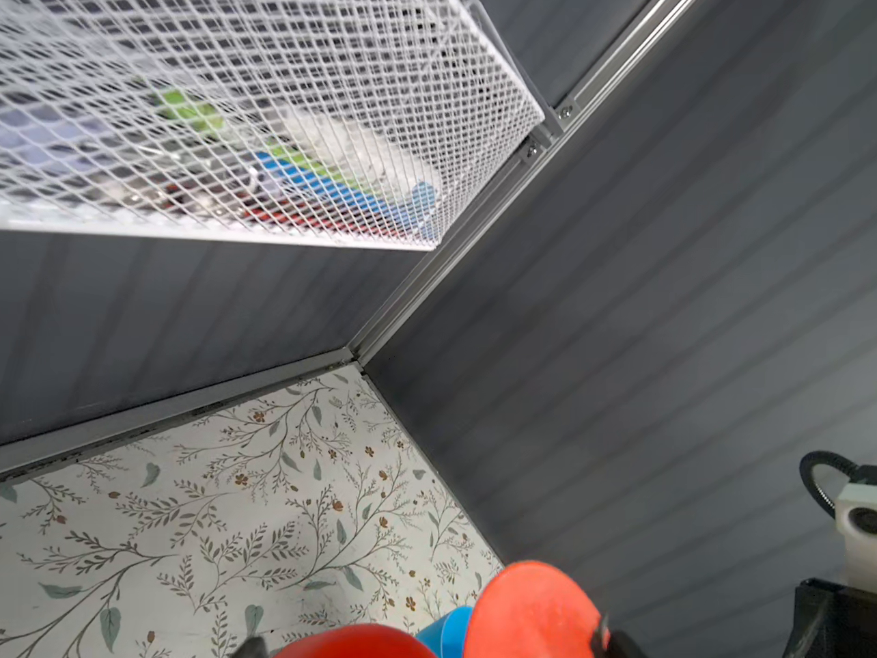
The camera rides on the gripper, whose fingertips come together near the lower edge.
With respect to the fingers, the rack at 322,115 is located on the left.
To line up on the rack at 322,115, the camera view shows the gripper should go up.
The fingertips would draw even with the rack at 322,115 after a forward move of 8.2 inches.
